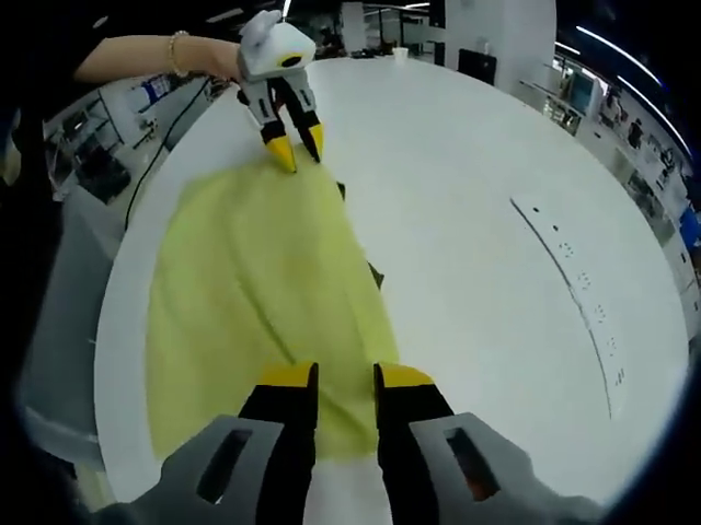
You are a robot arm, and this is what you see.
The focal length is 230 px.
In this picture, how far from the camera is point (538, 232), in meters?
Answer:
It's roughly 0.189 m from the lens.
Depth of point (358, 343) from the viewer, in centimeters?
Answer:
It's roughly 14.3 cm from the lens.
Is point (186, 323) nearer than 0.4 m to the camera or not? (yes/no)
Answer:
Yes
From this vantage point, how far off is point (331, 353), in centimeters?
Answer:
It's 14.1 cm away.
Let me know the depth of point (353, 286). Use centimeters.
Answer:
About 16.9 cm.
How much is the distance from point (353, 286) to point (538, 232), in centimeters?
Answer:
My estimate is 21.4 cm.
